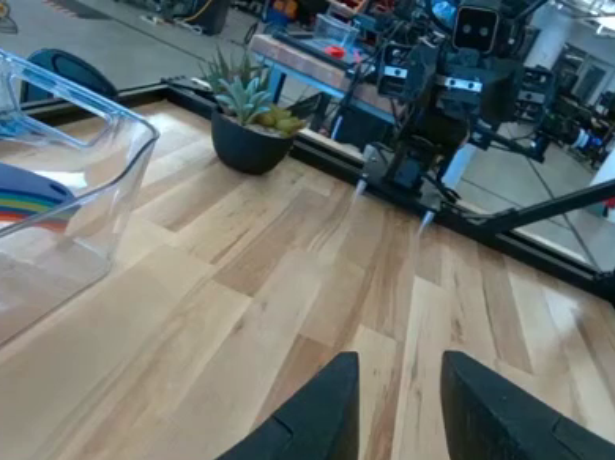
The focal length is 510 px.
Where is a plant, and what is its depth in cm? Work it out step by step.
Location: (242, 100)
Opposite edges: (224, 110), (259, 83)
Span in the image = √((259 − 224)² + (110 − 83)²) = 44 px
Real span ≈ 5.1 cm
Depth = focal length × real span / span in the image = 510 × 5.1 / 44 = 59.1 cm
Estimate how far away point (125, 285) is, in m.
0.365
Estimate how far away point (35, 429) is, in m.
0.250
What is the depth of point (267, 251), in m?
0.489
